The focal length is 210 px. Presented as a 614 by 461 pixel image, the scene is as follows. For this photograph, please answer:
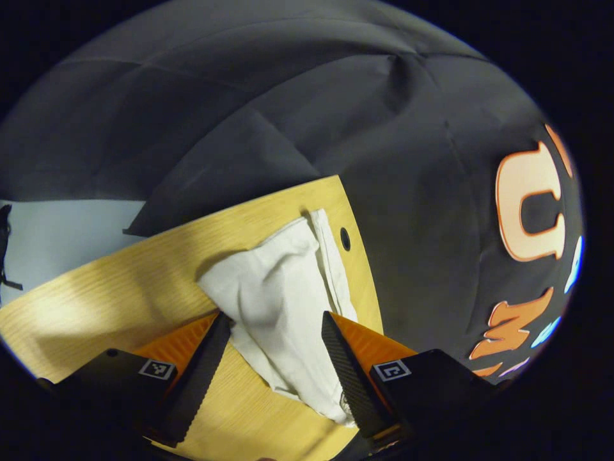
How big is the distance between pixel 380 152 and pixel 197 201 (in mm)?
467

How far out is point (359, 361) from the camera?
77 millimetres

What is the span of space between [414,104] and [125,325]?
1.890ft

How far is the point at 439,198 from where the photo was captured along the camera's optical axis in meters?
0.413

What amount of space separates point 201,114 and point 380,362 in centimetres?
48.5

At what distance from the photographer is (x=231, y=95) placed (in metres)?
0.298

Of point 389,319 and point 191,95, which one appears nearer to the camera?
point 191,95

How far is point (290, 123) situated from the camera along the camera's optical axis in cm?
40.3

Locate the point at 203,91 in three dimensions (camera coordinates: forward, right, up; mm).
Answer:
(261, -177, 299)

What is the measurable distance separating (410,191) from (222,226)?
0.441m

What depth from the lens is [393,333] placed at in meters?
0.610

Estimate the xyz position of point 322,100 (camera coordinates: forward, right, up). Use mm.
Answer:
(354, 45, 313)

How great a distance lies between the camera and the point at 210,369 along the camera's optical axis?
0.255 ft

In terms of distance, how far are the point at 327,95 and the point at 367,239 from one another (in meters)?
0.418

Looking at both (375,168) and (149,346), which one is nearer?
(149,346)

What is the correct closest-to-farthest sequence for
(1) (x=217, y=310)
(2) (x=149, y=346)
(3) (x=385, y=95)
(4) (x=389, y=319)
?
1. (2) (x=149, y=346)
2. (1) (x=217, y=310)
3. (3) (x=385, y=95)
4. (4) (x=389, y=319)

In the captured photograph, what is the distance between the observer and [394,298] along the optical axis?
22.32 inches

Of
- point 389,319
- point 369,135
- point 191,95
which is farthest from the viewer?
point 389,319

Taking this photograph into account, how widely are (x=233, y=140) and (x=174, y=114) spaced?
0.156 metres

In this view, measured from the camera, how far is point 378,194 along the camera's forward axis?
485 millimetres

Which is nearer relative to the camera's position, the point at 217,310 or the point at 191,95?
the point at 217,310

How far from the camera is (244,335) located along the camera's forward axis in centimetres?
13.7

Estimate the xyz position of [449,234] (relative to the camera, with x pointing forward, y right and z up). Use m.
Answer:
(0.424, 0.363, -0.009)
